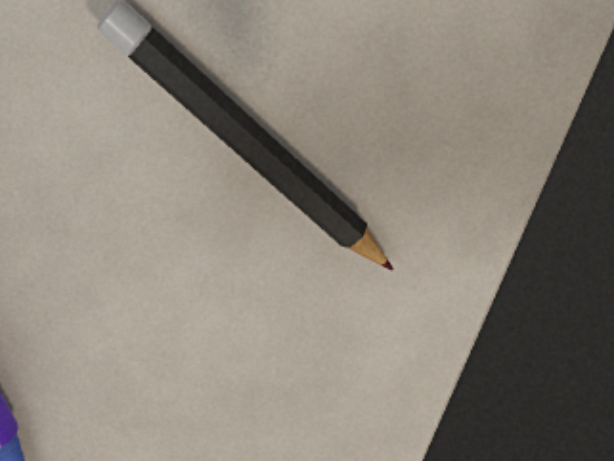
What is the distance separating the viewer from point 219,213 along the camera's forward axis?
0.22 metres

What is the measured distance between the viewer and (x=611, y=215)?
1.01m

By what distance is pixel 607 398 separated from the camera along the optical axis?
1148mm

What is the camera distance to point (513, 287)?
104.4 centimetres

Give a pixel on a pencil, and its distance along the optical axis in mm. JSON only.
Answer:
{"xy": [238, 129], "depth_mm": 195}
